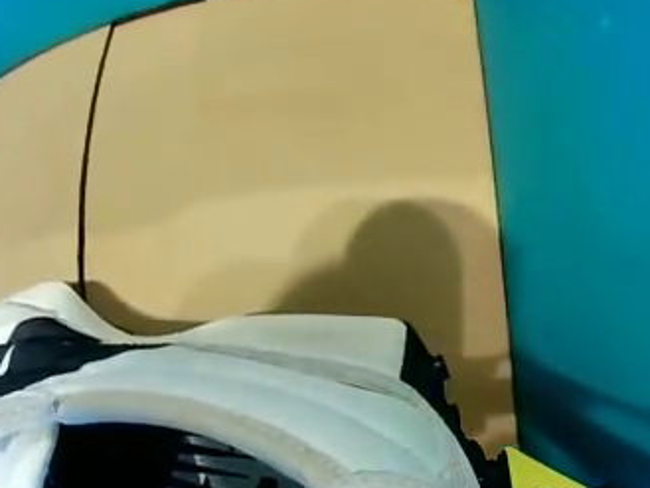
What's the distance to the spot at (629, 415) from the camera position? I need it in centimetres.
~8 centimetres.
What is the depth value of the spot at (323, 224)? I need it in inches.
~7 inches.
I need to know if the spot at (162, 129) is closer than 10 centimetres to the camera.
Nope.
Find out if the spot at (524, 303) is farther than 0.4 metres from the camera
Nope.
